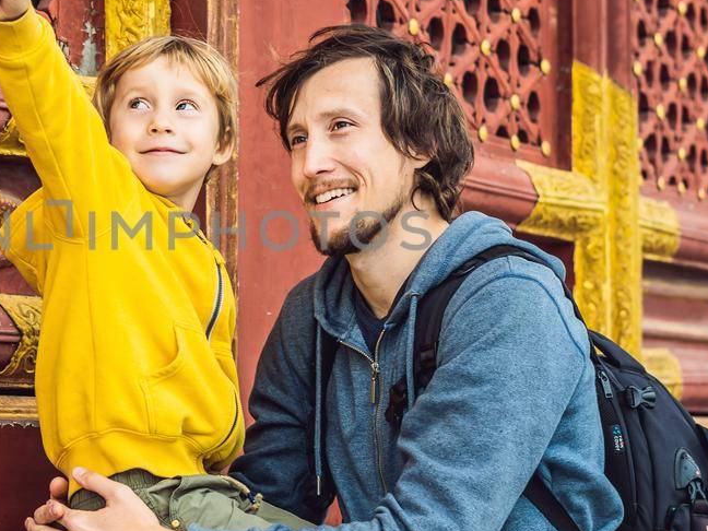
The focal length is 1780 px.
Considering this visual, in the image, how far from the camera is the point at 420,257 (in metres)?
2.68

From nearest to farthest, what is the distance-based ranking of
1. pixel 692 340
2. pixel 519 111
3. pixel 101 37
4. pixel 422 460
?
pixel 422 460 < pixel 101 37 < pixel 519 111 < pixel 692 340

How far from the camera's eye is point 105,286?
8.60ft

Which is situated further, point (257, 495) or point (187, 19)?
point (187, 19)

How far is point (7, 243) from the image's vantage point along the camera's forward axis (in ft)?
9.42

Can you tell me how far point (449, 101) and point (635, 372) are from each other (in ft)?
1.61

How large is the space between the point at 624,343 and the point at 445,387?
246cm

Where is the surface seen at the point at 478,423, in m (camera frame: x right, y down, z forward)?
(0.16, 0.21, 2.41)

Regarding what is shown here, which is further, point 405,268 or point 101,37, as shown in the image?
point 101,37

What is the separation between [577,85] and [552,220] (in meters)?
0.39

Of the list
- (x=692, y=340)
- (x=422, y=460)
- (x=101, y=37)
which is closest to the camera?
(x=422, y=460)

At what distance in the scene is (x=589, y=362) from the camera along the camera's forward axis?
2597mm

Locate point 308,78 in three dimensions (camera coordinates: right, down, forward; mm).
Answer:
(-71, -292, 2778)

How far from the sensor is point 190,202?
2.85 metres

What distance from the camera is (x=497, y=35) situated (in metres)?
4.55

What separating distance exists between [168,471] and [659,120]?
3100mm

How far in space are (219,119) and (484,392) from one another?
72 cm

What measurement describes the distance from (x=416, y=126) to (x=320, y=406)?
0.45 m

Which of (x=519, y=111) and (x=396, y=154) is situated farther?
(x=519, y=111)

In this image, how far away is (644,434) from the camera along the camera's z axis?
8.62ft

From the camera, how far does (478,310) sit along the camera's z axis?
2.49 metres

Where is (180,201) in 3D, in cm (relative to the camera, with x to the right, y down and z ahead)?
(-28, -10, 283)

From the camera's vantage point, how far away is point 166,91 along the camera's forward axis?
9.16ft
